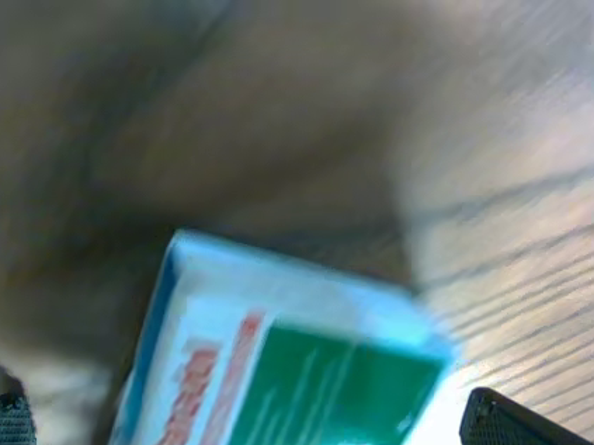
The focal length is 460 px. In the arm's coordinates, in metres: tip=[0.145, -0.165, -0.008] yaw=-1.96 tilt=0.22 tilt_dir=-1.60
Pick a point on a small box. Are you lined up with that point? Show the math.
Small box: at (273, 393)
Where the gripper would land: (230, 414)
Offset right in the image ≈ 0.003 m
Offset up in the image ≈ 0.020 m
Image right, in the arm's axes = (cos(yaw), sin(yaw)) = (cos(-1.96), sin(-1.96)) = (-0.379, -0.925)
Image up, in the arm's axes = (-sin(yaw), cos(yaw)) = (0.925, -0.379)
Move = offset right × image right + offset up × image up = 0.003 × (-0.379, -0.925) + 0.020 × (0.925, -0.379) = (0.017, -0.010) m
Target = tip + move = (0.145, -0.165) + (0.017, -0.010) = (0.162, -0.175) m
Distance to move = √(0.017² + (-0.010)²) = 0.01972 m
Lined up (within 0.02 m)? 0.01972 < 0.02, so yes
